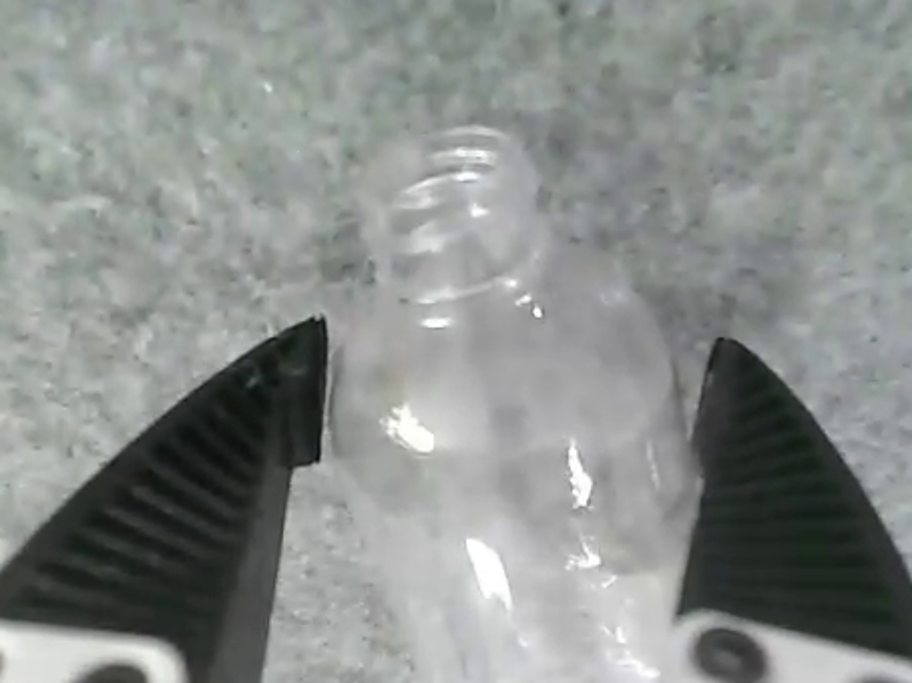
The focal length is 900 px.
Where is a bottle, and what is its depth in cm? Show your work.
Position in the image: (485, 404)
Endpoints: (330, 408), (681, 408)
Apparent span = 681 - 330 = 351 px
True span ~ 4.9 cm
Distance from the camera = focal length * true span / apparent span = 900 * 4.9 / 351 = 12.6 cm
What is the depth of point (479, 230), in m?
0.116
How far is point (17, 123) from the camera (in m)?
0.120
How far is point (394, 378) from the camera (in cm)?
12.6
